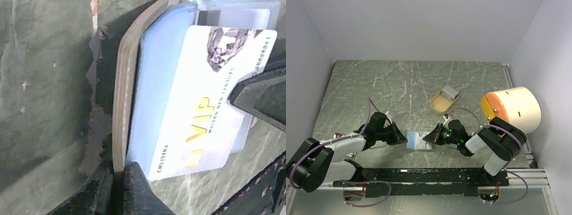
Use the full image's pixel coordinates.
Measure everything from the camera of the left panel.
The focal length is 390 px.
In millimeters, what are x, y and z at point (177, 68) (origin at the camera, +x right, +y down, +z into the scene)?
(15, -17, 167)

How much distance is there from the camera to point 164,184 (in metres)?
0.237

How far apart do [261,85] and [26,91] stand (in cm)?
11.9

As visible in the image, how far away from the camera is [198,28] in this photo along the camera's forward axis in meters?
0.163

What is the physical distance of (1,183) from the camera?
0.458 feet

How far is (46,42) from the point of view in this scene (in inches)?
5.21

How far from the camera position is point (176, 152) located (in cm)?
19.3

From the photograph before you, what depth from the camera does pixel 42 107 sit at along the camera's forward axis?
0.464 feet

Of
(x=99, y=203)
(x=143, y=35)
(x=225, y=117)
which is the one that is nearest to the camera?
(x=99, y=203)

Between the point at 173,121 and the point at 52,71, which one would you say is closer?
the point at 52,71

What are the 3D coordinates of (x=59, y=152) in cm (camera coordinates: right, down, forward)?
(-3.4, 1.9, 15.7)

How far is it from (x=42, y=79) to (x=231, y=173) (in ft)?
0.720

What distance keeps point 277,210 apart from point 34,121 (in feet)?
1.323

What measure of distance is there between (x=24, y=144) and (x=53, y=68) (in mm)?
30

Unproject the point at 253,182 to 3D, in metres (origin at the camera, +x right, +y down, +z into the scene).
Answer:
(0.108, 0.073, 0.375)

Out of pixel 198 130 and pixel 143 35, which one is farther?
pixel 198 130

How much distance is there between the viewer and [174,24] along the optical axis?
0.159 m

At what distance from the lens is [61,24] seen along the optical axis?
13.4 centimetres

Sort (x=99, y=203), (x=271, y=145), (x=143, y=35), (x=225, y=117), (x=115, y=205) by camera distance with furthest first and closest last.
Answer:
(x=271, y=145) > (x=225, y=117) > (x=143, y=35) > (x=115, y=205) > (x=99, y=203)

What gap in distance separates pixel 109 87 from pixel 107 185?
6.0 centimetres

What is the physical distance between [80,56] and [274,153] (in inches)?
11.68

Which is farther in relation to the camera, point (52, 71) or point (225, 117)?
point (225, 117)

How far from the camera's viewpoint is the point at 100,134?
172 mm
